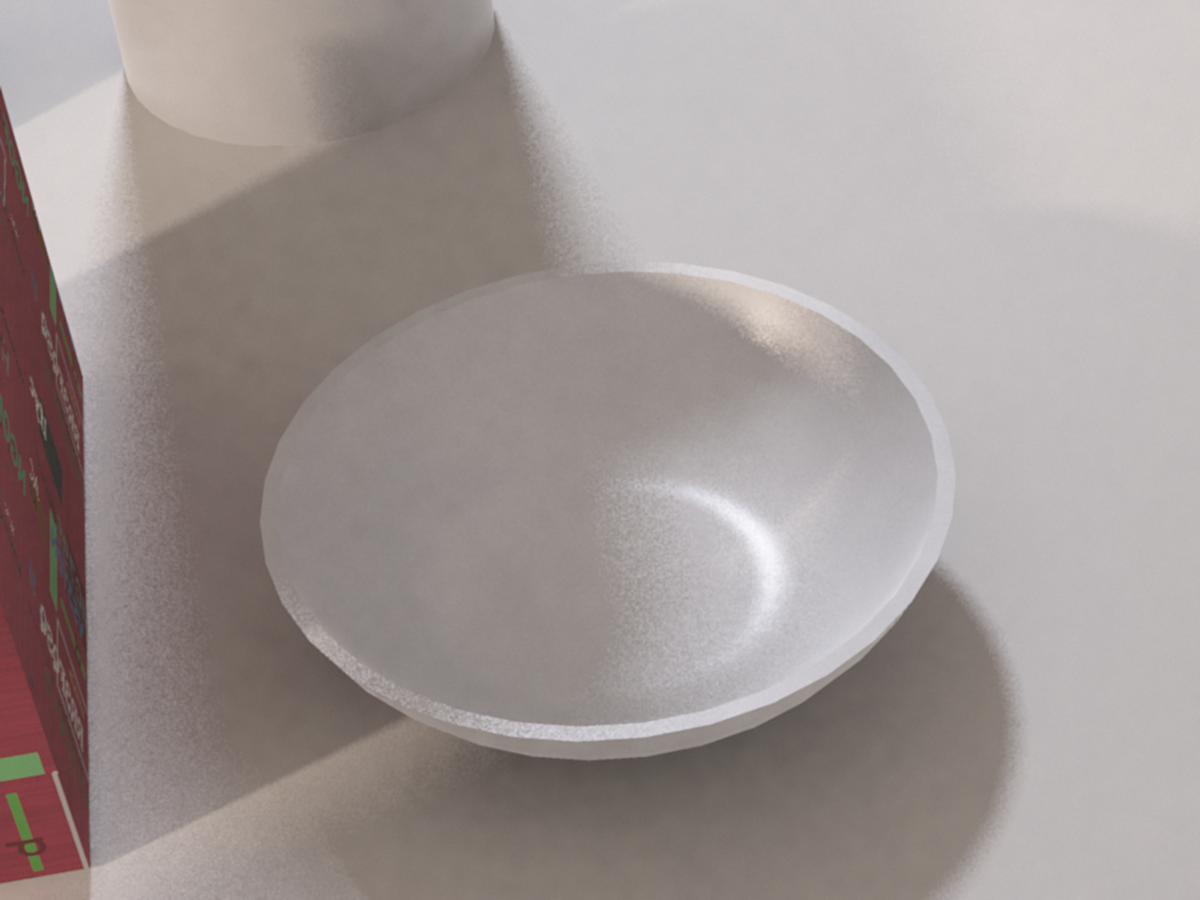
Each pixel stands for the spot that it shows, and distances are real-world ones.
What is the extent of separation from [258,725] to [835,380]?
0.12 meters

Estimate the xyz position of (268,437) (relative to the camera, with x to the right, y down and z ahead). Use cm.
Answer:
(-6.5, -0.2, 49.7)

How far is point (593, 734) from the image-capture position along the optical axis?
1.289 feet

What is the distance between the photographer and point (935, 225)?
530mm

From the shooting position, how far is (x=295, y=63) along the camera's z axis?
1.820 feet

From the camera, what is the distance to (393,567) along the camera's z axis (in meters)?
0.46

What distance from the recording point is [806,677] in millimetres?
398

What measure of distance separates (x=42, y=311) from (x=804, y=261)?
155mm

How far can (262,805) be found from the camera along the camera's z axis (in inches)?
16.84

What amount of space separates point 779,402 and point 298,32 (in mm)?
150

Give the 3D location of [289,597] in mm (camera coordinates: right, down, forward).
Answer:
(-51, 24, 420)

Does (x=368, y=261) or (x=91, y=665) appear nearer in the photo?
(x=91, y=665)

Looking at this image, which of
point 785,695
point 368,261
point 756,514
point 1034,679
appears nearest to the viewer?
point 785,695

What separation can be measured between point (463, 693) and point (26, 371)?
9.4cm

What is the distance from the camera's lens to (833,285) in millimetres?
518

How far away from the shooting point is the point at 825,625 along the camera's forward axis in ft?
1.43

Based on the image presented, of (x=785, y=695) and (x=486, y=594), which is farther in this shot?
(x=486, y=594)

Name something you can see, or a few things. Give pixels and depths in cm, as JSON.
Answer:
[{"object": "bowl", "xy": [608, 507], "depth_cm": 46.9}]
